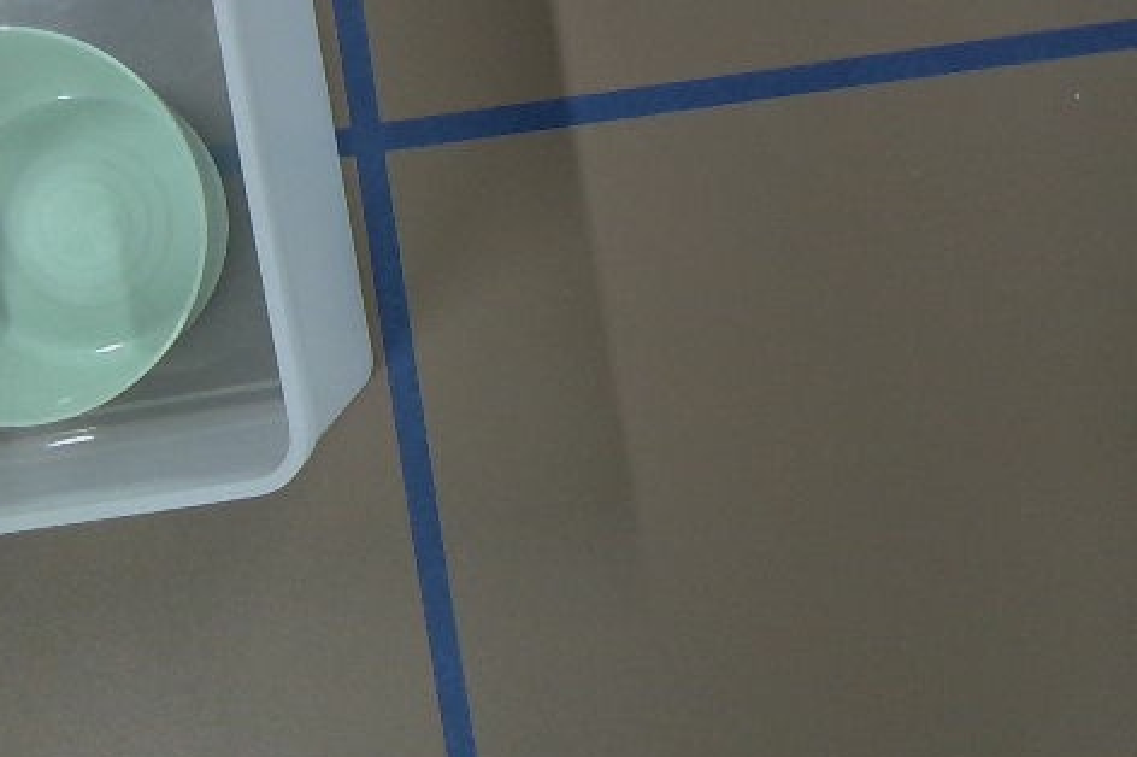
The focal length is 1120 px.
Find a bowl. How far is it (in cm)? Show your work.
Location: (49, 225)
Endpoints: (66, 37), (66, 418)
Size in pixels = 418 - 37 = 381 px
Actual size ≈ 12.1 cm
Depth = focal length · actual size / size in pixels = 1120 · 12.1 / 381 = 35.6 cm
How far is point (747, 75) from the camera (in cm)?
37.8
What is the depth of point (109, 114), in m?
0.378
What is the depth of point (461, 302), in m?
0.380
